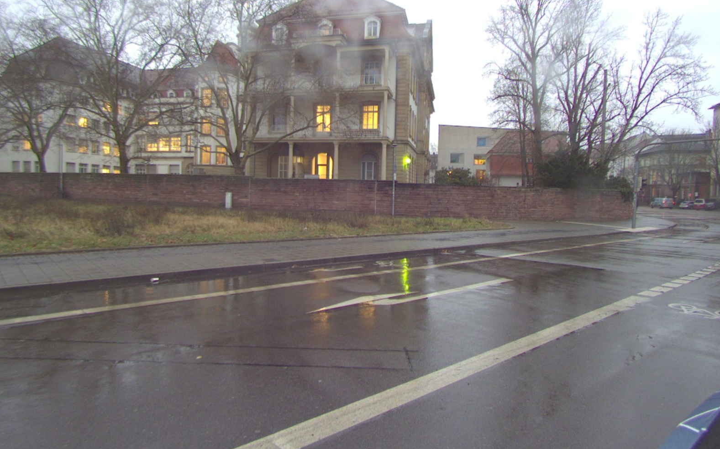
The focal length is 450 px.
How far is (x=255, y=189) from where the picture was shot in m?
32.2

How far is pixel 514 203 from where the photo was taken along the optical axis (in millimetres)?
31938

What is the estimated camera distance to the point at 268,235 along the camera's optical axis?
13.5 metres

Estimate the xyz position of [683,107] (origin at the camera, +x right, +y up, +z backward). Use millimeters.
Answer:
(22756, 7985, -33182)

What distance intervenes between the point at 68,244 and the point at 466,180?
25.2 meters

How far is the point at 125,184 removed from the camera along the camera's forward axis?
35402mm

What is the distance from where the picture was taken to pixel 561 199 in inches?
1317

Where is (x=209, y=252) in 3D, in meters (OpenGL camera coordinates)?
(-3.56, -0.64, -10.58)

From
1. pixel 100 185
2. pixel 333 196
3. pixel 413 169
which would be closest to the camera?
pixel 333 196

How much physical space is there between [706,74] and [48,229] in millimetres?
37211

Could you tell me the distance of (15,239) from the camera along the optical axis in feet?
32.9

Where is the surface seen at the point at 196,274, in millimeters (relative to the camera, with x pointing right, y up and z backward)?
(-3184, -942, -8679)

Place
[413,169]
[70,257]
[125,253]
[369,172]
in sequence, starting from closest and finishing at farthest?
[70,257], [125,253], [369,172], [413,169]

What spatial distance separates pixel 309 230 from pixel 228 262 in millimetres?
6234

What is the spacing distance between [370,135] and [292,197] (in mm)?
12039

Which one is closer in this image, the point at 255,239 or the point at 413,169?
the point at 255,239

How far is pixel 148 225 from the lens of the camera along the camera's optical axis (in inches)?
522

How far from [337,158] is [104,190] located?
1996 cm

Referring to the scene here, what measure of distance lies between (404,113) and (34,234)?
117ft

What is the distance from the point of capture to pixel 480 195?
31296 mm

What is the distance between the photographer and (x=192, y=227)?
1333cm

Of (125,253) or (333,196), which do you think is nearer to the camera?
(125,253)

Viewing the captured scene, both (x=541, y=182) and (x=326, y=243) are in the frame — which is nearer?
(x=326, y=243)
